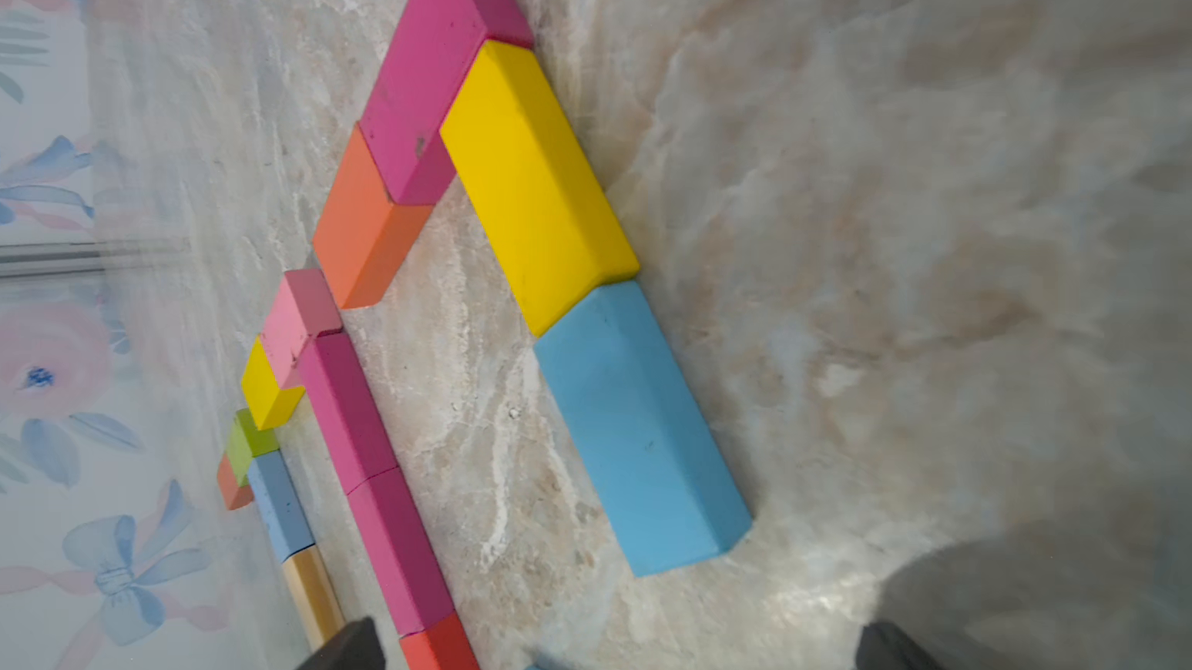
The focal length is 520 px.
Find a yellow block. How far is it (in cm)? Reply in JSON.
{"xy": [555, 232], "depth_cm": 11.7}
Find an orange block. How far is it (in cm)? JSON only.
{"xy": [370, 229], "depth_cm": 16.9}
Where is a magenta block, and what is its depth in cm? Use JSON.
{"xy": [462, 8], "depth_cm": 12.1}
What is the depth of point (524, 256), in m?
0.125
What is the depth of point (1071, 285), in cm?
7.3
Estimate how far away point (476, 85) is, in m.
0.124
